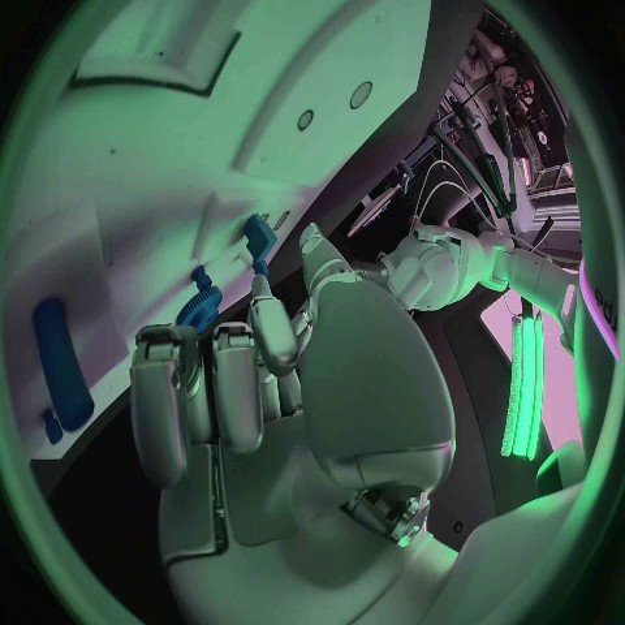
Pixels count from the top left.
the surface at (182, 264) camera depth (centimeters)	11
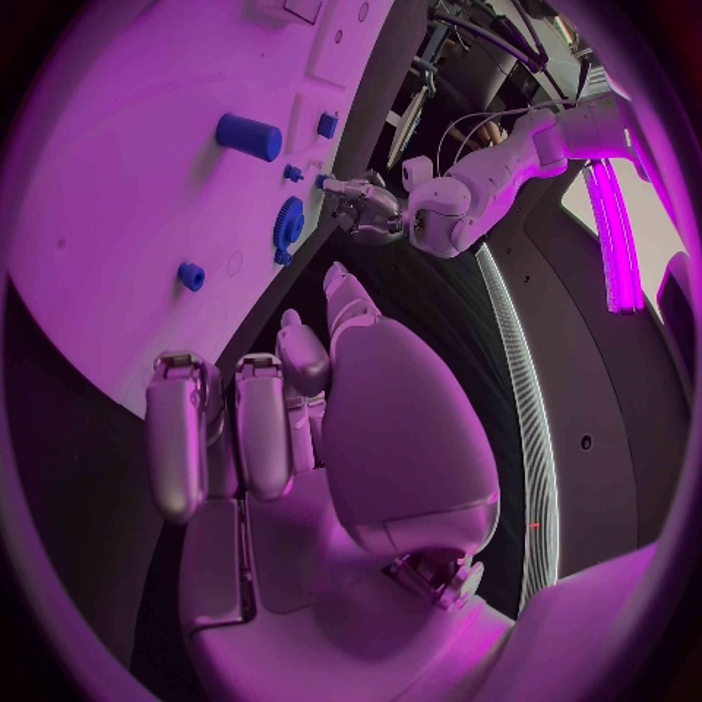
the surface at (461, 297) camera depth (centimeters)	152
